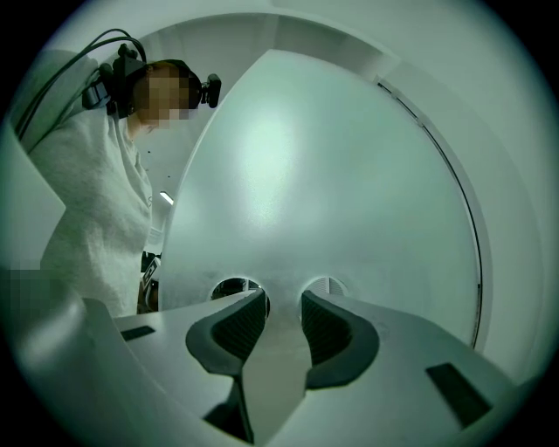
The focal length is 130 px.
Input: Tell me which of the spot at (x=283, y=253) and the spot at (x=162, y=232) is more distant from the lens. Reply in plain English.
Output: It's the spot at (x=162, y=232).
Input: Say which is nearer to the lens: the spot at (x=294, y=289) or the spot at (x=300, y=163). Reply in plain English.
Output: Going with the spot at (x=294, y=289).
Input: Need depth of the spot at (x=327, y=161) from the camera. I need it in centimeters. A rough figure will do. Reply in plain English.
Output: The depth is 12 centimetres.
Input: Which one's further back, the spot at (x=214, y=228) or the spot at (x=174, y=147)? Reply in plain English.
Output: I'd go with the spot at (x=174, y=147).
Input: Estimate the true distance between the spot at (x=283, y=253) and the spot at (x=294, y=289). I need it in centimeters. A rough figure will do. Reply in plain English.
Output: The distance is about 3 centimetres.
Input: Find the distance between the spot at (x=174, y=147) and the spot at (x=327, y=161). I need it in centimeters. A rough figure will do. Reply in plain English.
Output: Around 366 centimetres.
